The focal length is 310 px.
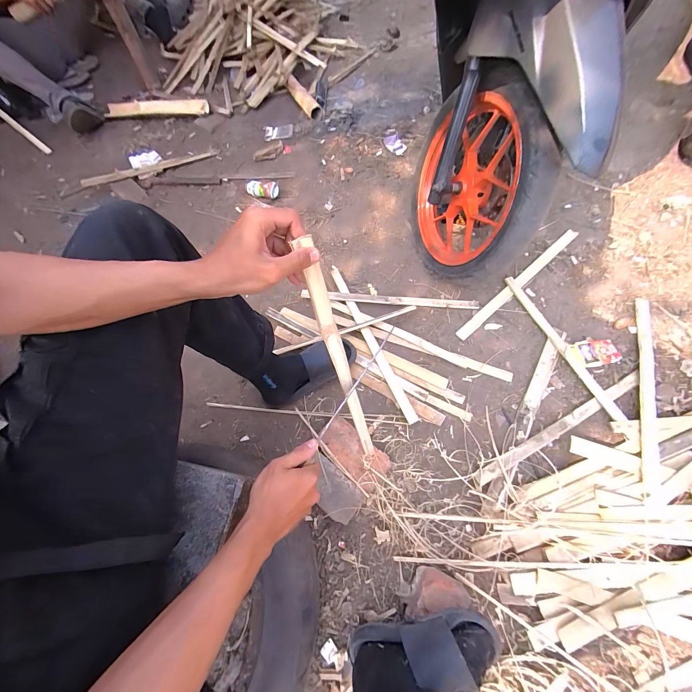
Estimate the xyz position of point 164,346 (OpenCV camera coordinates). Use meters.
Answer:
(-0.233, 0.000, 0.394)

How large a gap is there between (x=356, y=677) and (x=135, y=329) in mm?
635

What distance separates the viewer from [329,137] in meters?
1.291

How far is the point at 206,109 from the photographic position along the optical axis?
142.9 cm

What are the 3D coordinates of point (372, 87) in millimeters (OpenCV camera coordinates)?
(132, -1279, 1515)

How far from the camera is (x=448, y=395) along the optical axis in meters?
0.788

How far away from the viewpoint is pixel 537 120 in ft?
1.928

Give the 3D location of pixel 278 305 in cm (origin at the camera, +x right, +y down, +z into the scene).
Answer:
(-20.9, -12.7, 95.2)

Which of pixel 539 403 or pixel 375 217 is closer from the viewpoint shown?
pixel 539 403

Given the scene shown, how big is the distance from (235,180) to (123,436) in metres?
1.183

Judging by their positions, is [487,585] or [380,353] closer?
[487,585]

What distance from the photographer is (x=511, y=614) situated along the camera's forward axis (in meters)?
0.574

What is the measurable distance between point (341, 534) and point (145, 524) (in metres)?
0.434

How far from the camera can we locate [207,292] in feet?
1.078

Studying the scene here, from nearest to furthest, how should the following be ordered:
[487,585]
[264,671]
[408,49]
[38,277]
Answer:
[38,277]
[264,671]
[487,585]
[408,49]

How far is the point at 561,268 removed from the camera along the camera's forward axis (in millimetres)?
958

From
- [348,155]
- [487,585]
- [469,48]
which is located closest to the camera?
[487,585]

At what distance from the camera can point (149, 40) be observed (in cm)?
181.7

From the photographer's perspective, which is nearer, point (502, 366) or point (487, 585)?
point (487, 585)

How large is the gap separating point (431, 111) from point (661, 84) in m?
1.163

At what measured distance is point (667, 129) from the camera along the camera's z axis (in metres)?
1.268

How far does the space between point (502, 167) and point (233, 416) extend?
0.942 meters

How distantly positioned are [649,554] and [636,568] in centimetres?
4.9
